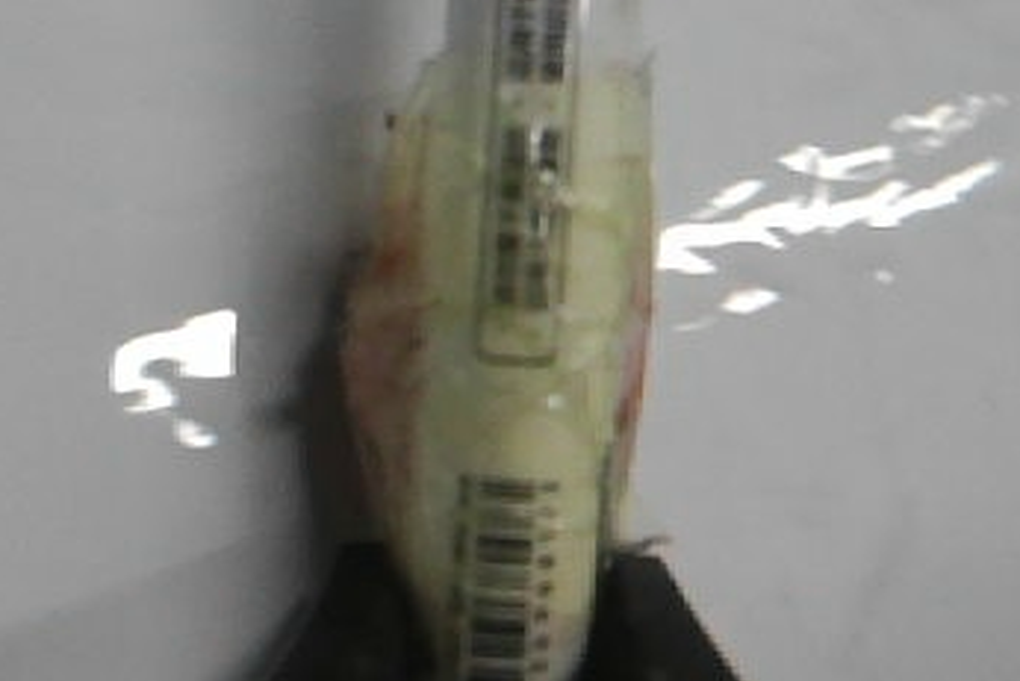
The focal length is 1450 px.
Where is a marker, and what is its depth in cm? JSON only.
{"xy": [505, 290], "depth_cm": 9.5}
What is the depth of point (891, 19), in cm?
16.3
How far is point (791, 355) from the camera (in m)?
0.155
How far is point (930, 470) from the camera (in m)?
0.163
